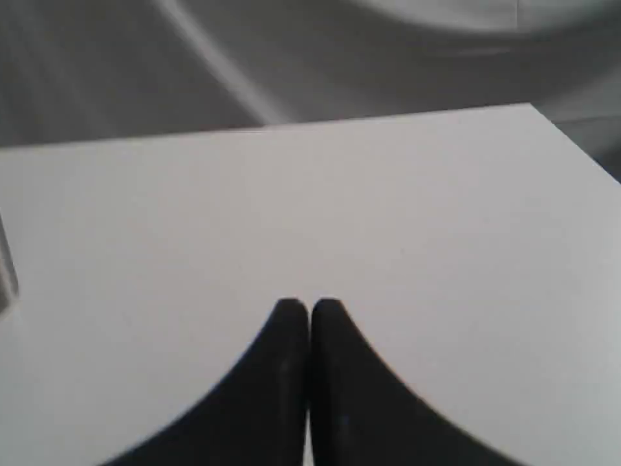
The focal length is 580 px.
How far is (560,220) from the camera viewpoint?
1.600 ft

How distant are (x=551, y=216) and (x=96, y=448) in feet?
1.267

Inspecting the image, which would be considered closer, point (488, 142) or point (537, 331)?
point (537, 331)

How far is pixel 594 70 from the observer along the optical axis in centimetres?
92.8

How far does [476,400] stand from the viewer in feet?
1.092

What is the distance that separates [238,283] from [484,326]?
0.173m

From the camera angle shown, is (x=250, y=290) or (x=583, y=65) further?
(x=583, y=65)

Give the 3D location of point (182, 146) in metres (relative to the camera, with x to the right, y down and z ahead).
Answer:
(-0.137, -0.092, 0.615)

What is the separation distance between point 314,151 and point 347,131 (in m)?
0.060

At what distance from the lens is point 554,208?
0.503m

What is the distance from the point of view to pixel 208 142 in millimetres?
623

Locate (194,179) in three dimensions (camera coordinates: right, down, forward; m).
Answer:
(-0.111, -0.051, 0.552)

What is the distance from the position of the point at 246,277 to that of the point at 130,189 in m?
0.181

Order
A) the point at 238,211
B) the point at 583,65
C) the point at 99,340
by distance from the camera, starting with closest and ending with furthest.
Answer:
the point at 99,340 < the point at 238,211 < the point at 583,65

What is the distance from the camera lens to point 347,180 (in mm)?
548

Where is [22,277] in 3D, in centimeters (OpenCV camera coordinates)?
(-21.3, 3.3, 43.0)

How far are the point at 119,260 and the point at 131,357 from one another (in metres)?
0.109

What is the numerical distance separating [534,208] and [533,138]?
138mm

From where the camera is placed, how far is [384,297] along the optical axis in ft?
1.334

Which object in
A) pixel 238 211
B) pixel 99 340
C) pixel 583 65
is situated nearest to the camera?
pixel 99 340

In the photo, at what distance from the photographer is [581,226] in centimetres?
47.8

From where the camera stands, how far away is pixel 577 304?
1.313 feet

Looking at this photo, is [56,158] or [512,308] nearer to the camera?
[512,308]
